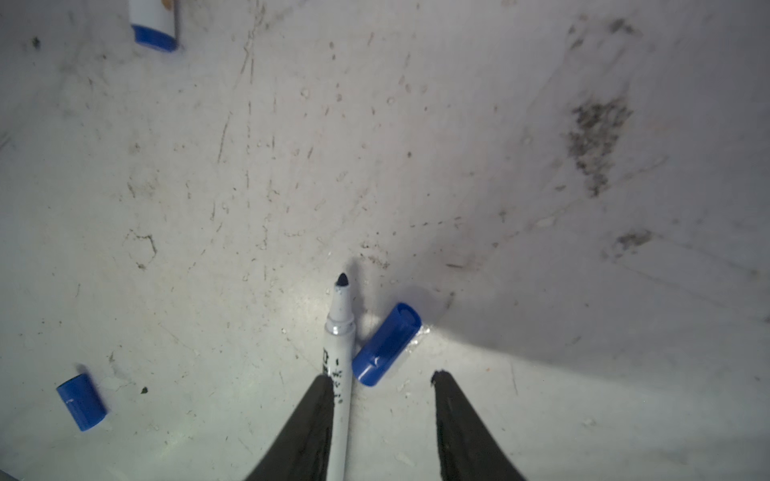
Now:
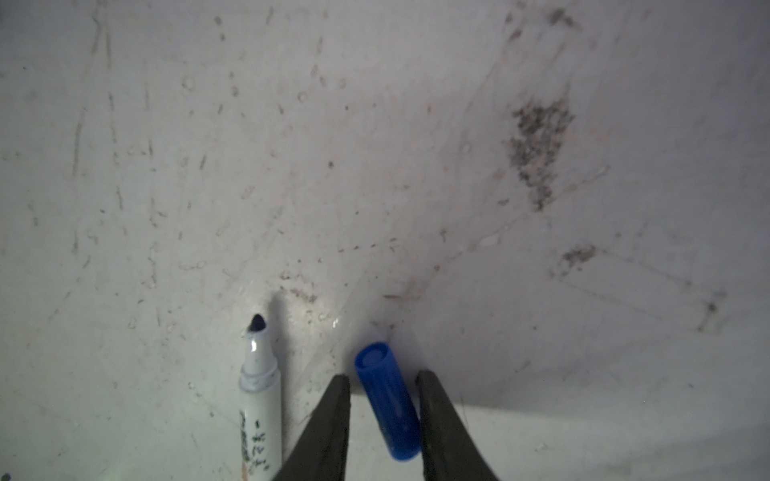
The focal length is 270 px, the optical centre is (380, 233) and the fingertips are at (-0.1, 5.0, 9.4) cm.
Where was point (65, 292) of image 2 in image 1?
[201, 250]
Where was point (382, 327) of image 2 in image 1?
[443, 294]
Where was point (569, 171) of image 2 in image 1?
[625, 161]
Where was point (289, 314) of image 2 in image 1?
[365, 277]
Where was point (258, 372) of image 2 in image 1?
[341, 319]
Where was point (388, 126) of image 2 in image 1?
[460, 123]
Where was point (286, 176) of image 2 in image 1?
[372, 163]
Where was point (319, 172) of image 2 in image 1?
[400, 160]
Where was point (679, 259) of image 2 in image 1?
[742, 248]
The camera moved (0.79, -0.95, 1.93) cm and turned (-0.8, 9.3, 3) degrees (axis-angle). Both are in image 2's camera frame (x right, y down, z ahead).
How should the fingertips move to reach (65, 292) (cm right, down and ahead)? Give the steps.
Match in image 1: (201, 250)
Lens distortion: small
With the camera's turn undone = (201, 250) rotated by (0.8, -9.3, -3) degrees = (131, 260)
Shift in x = 131 - 65 = 66 px
Pixels from centre = 131 - 380 = -249 px
Depth = (focal length * move right - pixels from centre * move ahead) / shift = (270 * 0.79 - (-249) * 1.93) / 66 = (213.3 - (-480.57)) / 66 = 693.87 / 66 = 10.5 cm
Right of the camera = (x - centre x) * depth / focal length = (65 - 380) * 10.5 / 270 = -12.2 cm
Down from the camera = (y - centre y) * depth / focal length = (292 - 233) * 10.5 / 270 = 2.3 cm
Offset = (right, down, depth) - fingertips = (-12.2, 2.3, 10.5) - (-0.1, 5.0, 9.4) = (-12.1, -2.7, 1.1) cm
Between the fingers? no
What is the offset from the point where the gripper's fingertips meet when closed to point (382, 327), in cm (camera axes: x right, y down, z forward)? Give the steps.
Match in image 1: (443, 294)
Lens distortion: small
With the camera's turn undone = (443, 294) rotated by (0.8, -9.3, -3) degrees = (401, 286)
Shift in y = 286 - 327 = -41 px
Pixels from centre = 286 - 233 = 53 px
Depth = (focal length * move down - pixels from centre * move ahead) / shift = (270 * (-0.95) - 53 * 1.93) / (-41) = (-256.5 - 102.29) / (-41) = -358.79 / (-41) = 8.8 cm
Right of the camera = (x - centre x) * depth / focal length = (382 - 380) * 8.8 / 270 = 0.1 cm
Down from the camera = (y - centre y) * depth / focal length = (327 - 233) * 8.8 / 270 = 3.1 cm
Offset = (right, down, depth) - fingertips = (0.1, 3.1, 8.8) - (-0.1, 5.0, 9.4) = (0.2, -1.9, -0.6) cm
Between the fingers? no
